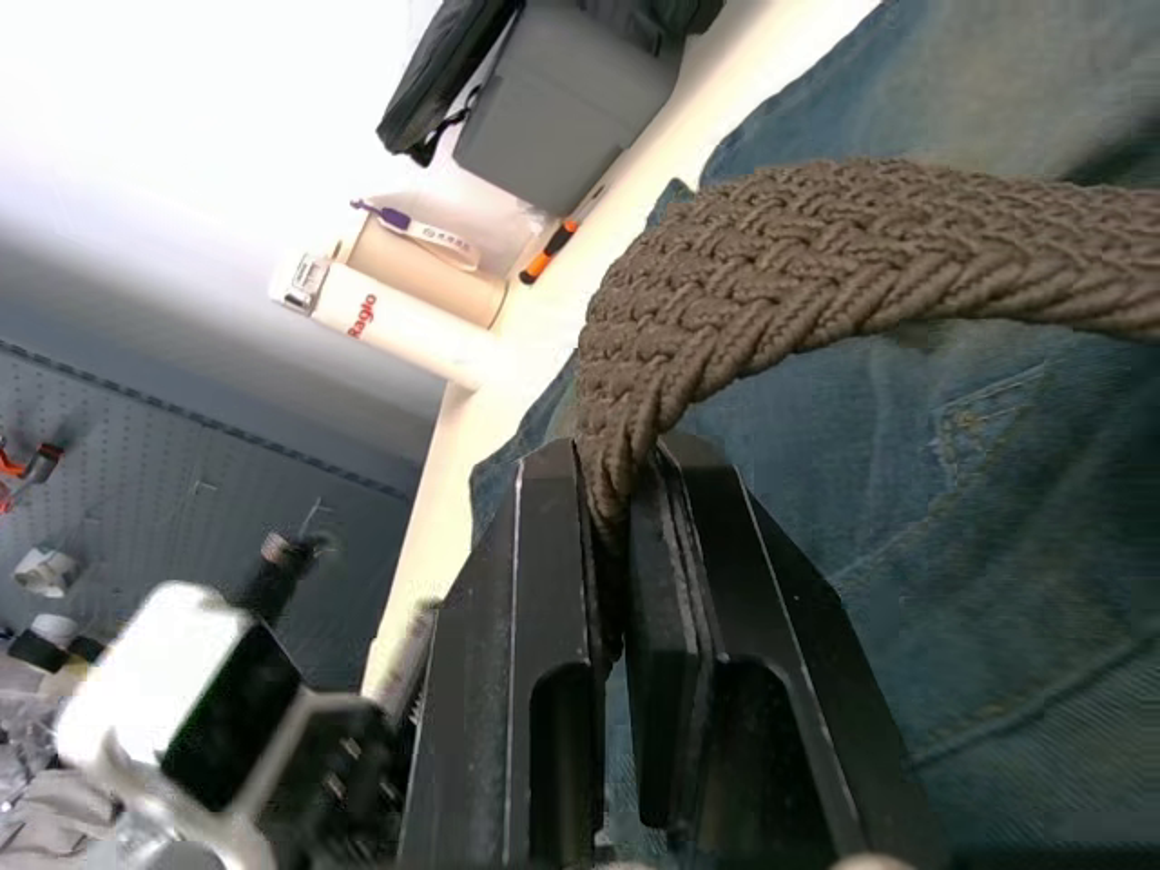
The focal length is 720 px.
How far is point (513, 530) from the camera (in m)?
0.069
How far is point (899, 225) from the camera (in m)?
0.068
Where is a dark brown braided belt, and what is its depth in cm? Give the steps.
Position in the image: (870, 243)
Edge pixels: (579, 396), (1131, 190)
Size in pixels = √((1131 − 579)² + (396 − 190)²) = 589 px
Physical size ≈ 5.9 cm
Distance from the camera = focal length × physical size ÷ size in pixels = 720 × 5.9 ÷ 589 = 7.2 cm
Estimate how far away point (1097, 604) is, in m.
0.144
